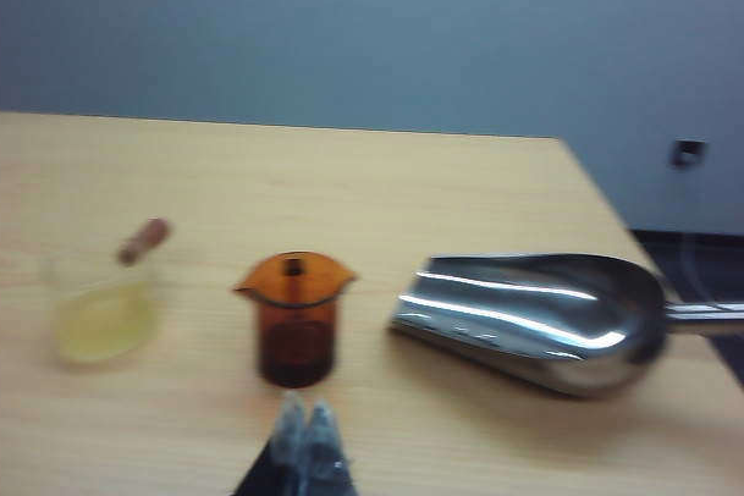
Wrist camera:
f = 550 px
I need to know whether the metal scoop at (538, 319) is less than 20cm from the hand's fingertips.
A) Yes
B) No
B)
